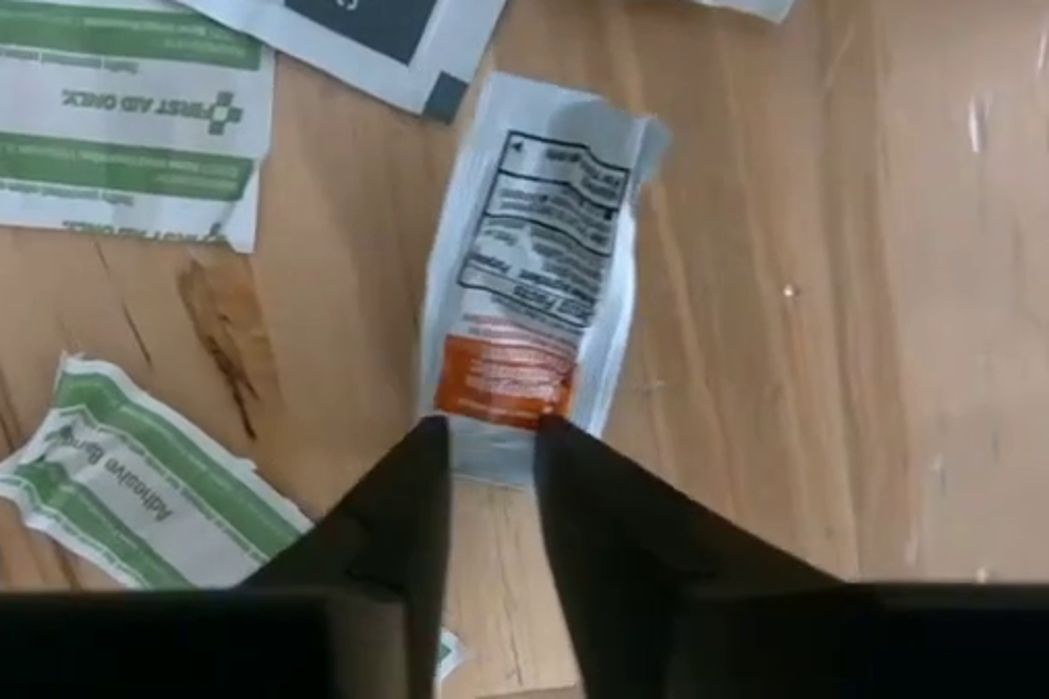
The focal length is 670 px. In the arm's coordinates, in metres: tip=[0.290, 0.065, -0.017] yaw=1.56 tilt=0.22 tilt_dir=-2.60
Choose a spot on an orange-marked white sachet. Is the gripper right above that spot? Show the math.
Orange-marked white sachet: pixel (533, 264)
Where the gripper would land: (502, 438)
Offset right in the image ≈ 0.004 m
Offset up in the image ≈ 0.028 m
Image right, in the arm's axes = (cos(yaw), sin(yaw)) = (cos(1.56), sin(1.56)) = (0.011, 1.000)
Image up, in the arm's axes = (-sin(yaw), cos(yaw)) = (-1.000, 0.011)
Move = offset right × image right + offset up × image up = 0.004 × (0.011, 1.000) + 0.028 × (-1.000, 0.011) = (-0.028, 0.004) m
New position = tip + move = (0.290, 0.065) + (-0.028, 0.004) = (0.262, 0.069) m
Distance to move = √((-0.028)² + 0.004²) = 0.028 m
Lined up (within 0.02 m)? 0.028 ≥ 0.02, so no
